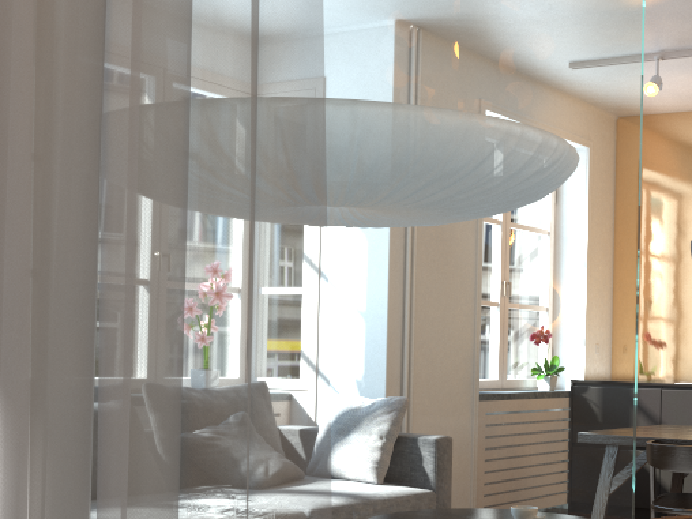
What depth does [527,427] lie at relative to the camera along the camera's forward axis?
6.20 feet

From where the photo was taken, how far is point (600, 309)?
1.83m

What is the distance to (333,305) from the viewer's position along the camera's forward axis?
214cm

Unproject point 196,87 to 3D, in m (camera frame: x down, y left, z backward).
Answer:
(-0.15, 0.13, -1.09)

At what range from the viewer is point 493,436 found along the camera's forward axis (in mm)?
1925

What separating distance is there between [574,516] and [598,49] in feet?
2.39

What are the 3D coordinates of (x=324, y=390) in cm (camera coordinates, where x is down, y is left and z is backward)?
(12, 2, -108)

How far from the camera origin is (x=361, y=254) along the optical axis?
2.11 meters

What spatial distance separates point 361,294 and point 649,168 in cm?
677

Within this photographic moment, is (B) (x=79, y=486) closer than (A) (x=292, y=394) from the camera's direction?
Yes

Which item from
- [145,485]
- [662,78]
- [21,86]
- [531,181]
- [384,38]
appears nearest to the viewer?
[21,86]

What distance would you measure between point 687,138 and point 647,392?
6.26 ft

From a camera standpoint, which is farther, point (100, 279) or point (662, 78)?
point (662, 78)

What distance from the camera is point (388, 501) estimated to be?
204cm

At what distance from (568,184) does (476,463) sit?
48 cm

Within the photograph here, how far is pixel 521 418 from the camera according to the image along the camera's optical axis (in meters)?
1.90

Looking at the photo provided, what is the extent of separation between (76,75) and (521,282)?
1.14 m

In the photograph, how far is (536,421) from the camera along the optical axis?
74.1 inches

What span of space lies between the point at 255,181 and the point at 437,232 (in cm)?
96

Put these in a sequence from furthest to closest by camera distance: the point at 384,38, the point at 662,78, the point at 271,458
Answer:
the point at 662,78, the point at 384,38, the point at 271,458

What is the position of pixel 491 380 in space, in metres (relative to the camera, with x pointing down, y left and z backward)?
(0.20, -0.24, -1.94)

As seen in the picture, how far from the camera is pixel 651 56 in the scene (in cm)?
683

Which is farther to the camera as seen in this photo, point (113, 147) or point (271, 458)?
point (271, 458)
